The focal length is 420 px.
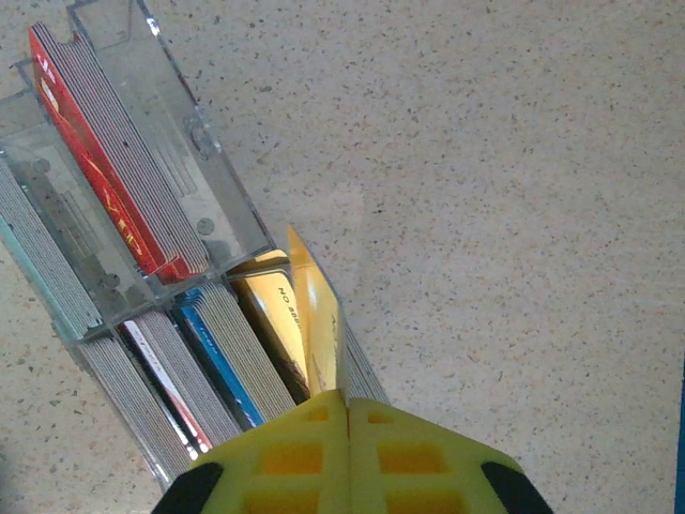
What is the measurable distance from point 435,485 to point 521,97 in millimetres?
326

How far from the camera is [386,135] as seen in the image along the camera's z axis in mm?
279

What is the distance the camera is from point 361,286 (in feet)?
0.892

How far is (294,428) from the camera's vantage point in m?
0.074

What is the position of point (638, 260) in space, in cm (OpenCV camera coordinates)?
(25.4, -0.1, 35.7)

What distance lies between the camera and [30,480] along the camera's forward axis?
21.2 centimetres

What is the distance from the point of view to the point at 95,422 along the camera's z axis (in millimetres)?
221

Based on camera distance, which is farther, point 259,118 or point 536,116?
point 536,116

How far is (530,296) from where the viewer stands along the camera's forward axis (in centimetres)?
31.8

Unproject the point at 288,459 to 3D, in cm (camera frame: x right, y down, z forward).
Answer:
(-1.0, 3.4, 7.2)

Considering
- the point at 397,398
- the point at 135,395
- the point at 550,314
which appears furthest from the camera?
the point at 550,314

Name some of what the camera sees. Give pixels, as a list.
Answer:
- clear tray (203, 139)

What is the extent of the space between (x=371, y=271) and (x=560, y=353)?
0.174m

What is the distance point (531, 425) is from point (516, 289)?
10.5 centimetres

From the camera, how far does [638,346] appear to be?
357 mm

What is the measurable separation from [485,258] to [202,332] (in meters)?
0.217

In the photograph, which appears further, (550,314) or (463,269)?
(550,314)

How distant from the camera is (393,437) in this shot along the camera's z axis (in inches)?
2.79
